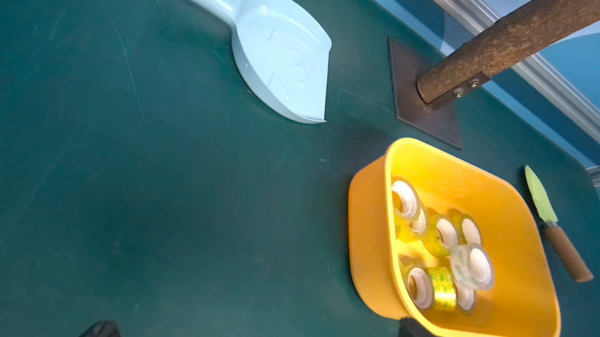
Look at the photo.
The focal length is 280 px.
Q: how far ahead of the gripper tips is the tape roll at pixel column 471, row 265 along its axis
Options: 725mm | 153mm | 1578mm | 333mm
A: 153mm
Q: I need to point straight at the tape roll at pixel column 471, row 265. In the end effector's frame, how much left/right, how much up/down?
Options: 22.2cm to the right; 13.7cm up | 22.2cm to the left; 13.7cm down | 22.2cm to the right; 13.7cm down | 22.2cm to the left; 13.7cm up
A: 22.2cm to the right; 13.7cm down
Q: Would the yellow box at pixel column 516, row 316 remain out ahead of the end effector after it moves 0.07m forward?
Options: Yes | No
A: Yes
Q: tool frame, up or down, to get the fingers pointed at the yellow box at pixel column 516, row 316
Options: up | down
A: down
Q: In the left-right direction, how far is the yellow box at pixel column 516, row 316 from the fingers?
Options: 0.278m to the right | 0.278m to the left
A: 0.278m to the right
